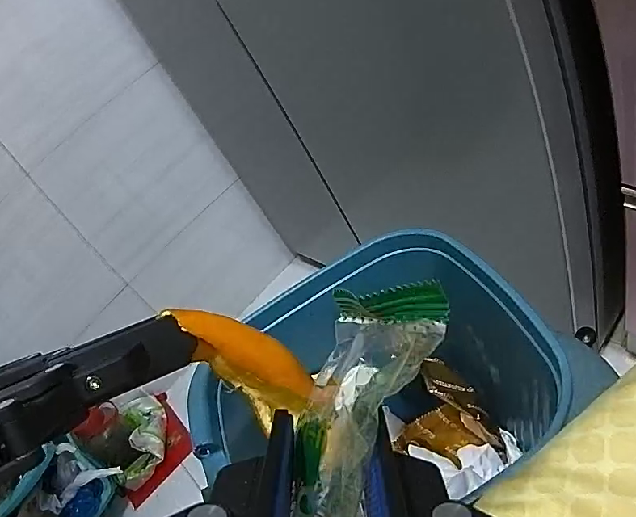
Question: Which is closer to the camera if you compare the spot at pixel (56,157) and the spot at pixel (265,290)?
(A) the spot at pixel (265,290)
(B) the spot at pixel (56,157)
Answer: (B)

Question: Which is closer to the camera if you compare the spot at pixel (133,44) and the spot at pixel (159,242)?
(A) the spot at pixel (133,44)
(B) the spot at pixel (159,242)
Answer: (A)

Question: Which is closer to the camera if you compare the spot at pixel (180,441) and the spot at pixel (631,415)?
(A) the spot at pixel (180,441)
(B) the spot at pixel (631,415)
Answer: (B)

